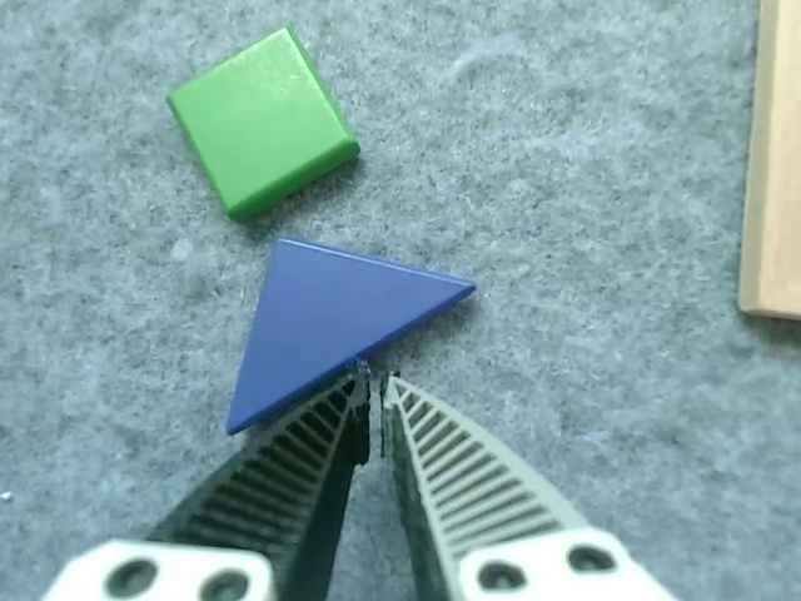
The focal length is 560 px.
Wider than 1.6cm? I mean the green square. (yes/no) yes
Can you estimate how far the dark blue triangle at pixel x=332, y=319 is from the green square at pixel x=262, y=118, in cm? Tell me briefly. Around 5.1cm.
